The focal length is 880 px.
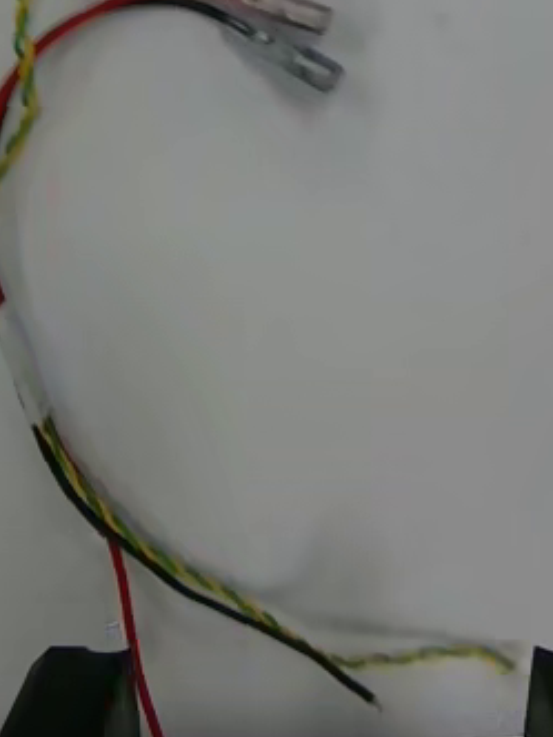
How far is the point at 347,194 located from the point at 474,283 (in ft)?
0.100

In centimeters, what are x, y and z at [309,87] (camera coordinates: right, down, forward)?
(0.6, -5.1, 15.6)

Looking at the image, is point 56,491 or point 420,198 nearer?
point 420,198

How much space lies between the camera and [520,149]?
159 millimetres

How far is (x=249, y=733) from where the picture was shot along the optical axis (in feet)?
0.675

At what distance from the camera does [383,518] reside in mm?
187

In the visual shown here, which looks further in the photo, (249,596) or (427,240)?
(249,596)

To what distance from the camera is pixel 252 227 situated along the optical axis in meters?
0.165

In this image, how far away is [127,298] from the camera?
171 millimetres

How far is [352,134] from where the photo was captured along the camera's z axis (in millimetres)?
158

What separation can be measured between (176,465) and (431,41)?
0.318 feet

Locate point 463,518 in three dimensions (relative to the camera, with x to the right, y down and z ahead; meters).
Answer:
(0.039, 0.031, 0.186)

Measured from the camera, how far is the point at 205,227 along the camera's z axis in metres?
0.165

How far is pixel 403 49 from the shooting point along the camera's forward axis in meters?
0.153

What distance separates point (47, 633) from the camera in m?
0.198

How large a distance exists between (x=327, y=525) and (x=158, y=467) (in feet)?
0.120

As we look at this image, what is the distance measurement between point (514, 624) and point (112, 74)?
0.141 metres

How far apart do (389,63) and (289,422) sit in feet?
0.240

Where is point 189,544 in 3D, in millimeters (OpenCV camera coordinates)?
(-18, 36, 189)

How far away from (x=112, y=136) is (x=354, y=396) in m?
0.069

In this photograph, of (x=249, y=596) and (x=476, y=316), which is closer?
(x=476, y=316)
